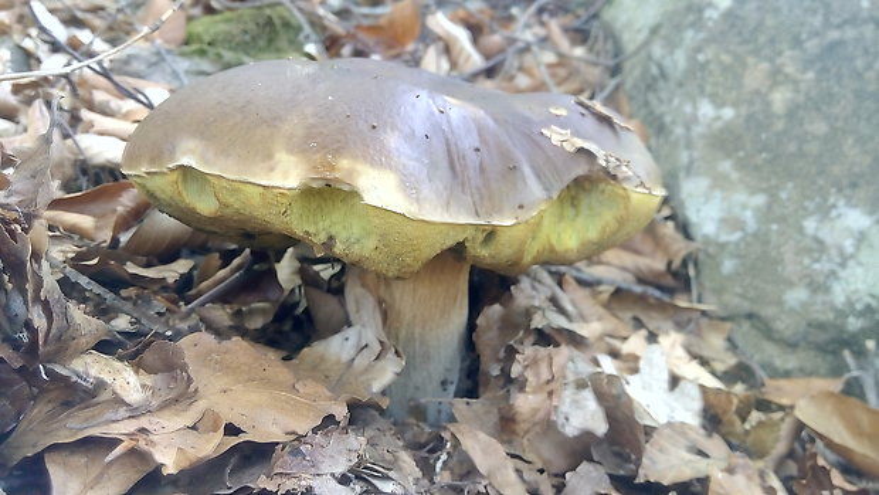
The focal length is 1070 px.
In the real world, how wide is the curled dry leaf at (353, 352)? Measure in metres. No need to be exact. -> 0.04 m
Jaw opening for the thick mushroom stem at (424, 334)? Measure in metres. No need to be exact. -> 0.03 m
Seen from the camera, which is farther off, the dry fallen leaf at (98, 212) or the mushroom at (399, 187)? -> the dry fallen leaf
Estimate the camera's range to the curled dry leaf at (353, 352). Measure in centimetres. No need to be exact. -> 39 cm
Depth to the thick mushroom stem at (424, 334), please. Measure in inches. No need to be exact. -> 16 in
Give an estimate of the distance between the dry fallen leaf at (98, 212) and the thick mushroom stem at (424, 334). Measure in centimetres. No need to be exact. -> 13 cm
